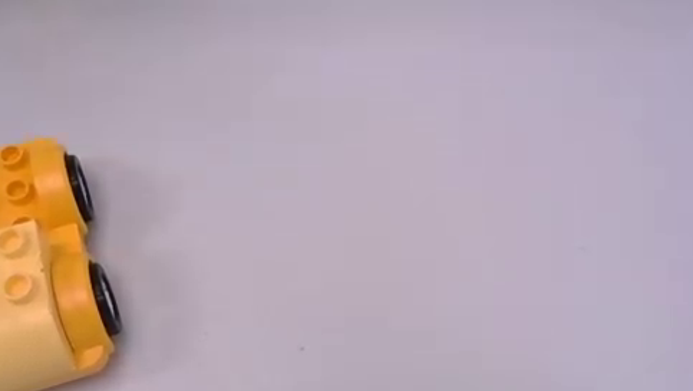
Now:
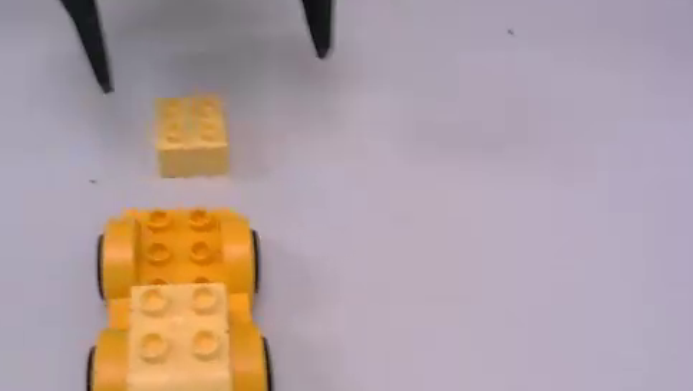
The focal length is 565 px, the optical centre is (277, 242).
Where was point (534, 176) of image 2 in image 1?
[376, 34]
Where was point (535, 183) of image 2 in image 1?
[378, 41]
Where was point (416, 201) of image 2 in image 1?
[255, 86]
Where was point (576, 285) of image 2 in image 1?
[423, 141]
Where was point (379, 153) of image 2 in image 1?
[211, 41]
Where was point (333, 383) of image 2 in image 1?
[185, 291]
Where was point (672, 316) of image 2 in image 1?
[517, 153]
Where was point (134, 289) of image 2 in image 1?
out of view
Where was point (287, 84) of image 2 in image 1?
out of view
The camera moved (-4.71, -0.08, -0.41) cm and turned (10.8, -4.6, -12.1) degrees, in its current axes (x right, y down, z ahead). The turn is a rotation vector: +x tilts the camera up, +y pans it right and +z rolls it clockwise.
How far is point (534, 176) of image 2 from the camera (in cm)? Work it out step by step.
Same point in image 1: (376, 34)
Lens distortion: small
Without the rotation = (376, 34) rotated by (-10.8, 4.6, 12.1) degrees = (447, 174)
Disparity in x = 447 - 534 = -87 px
Pixels from centre = 447 - 277 = 170 px
Depth = (focal length * move right - pixels from centre * move ahead) / disparity = (565 * (-4.71) - 170 * (-0.41)) / (-87) = (-2661.15 - (-69.7)) / (-87) = -2591.45 / (-87) = 29.8 cm
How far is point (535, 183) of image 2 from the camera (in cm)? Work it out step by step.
Same point in image 1: (378, 41)
Lens distortion: small
Without the rotation = (378, 41) rotated by (-10.8, 4.6, 12.1) degrees = (448, 180)
Disparity in x = 448 - 535 = -87 px
Pixels from centre = 448 - 277 = 171 px
Depth = (focal length * move right - pixels from centre * move ahead) / disparity = (565 * (-4.71) - 171 * (-0.41)) / (-87) = (-2661.15 - (-70.11)) / (-87) = -2591.04 / (-87) = 29.8 cm
